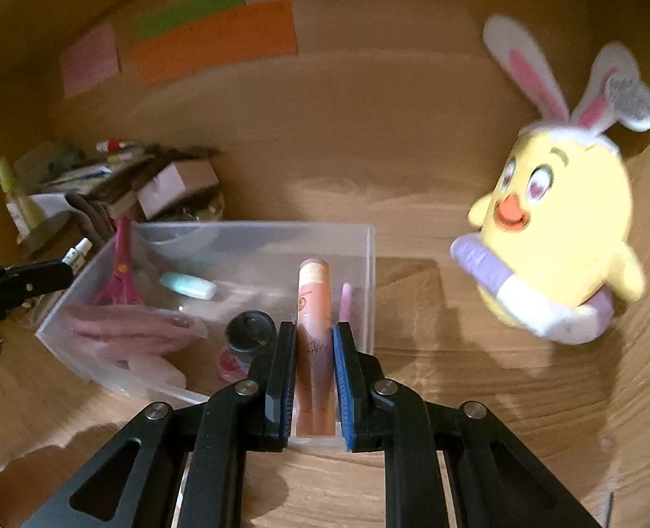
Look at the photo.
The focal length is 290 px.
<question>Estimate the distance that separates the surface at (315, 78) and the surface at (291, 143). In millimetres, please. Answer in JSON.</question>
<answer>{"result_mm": 77}</answer>
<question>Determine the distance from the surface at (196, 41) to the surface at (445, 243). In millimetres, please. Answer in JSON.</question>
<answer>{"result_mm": 368}</answer>
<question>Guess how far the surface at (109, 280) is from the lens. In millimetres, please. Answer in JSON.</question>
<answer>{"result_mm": 229}</answer>
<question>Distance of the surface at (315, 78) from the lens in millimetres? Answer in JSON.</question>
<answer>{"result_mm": 242}</answer>
